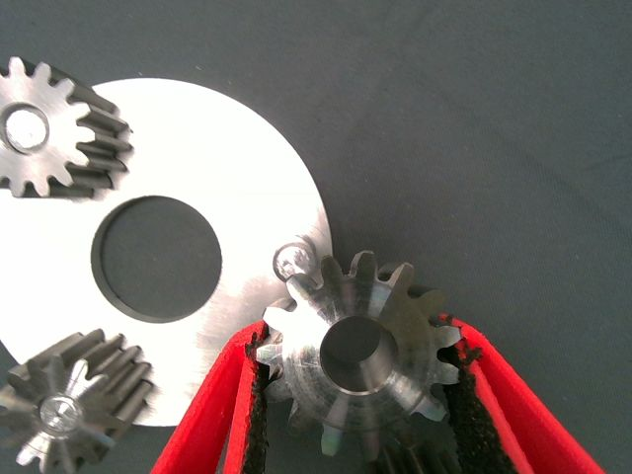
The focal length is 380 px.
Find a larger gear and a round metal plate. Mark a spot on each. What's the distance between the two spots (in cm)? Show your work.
Larger gear: pixel (352, 355), depth ≈ 8.9 cm
Round metal plate: pixel (207, 153), depth ≈ 14.4 cm
Difference in the image plane ≈ 7.8 cm
Depth difference = 14.4 − 8.9 = 5.5 cm
Straight-line distance = √(difference in the image plane² + depth difference²) = √(7.8² + 5.5²) = 9.5 cm
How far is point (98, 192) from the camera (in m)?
0.14
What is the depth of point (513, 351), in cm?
17.0
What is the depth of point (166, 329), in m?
0.15
